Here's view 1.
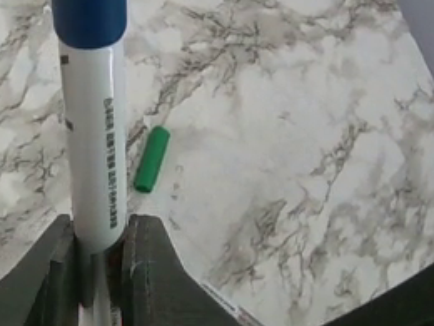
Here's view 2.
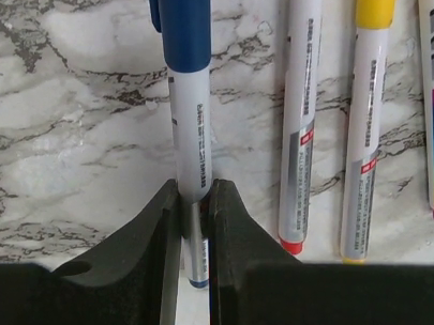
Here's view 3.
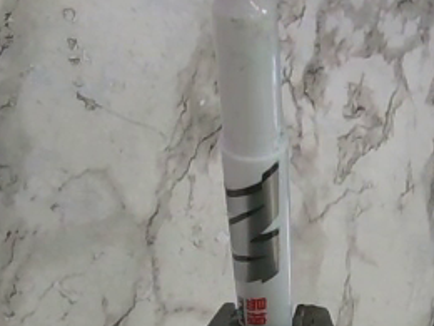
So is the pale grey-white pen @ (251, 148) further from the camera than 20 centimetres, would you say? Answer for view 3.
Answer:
No.
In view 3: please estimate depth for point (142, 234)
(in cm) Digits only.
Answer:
27.8
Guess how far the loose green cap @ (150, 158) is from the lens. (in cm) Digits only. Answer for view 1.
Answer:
39.2
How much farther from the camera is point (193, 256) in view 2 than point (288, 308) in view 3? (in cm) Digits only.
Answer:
3.0
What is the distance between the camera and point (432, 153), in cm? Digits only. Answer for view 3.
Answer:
42.5
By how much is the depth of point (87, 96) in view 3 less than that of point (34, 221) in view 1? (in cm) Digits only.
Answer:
5.8
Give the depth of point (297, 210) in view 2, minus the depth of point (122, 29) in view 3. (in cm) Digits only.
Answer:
-14.0
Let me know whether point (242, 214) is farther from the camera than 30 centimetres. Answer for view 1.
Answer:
Yes.
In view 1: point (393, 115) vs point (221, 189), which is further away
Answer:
point (393, 115)
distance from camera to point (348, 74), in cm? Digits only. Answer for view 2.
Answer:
14.1
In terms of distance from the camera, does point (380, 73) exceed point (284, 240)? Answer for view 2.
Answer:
No.
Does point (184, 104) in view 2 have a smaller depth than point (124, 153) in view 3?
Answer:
Yes.
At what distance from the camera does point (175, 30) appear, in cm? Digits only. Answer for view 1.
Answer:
44.5
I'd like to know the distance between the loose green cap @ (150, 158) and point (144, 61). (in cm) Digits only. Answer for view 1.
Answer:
6.8
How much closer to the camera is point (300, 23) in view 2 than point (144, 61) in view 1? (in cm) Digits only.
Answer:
29.7
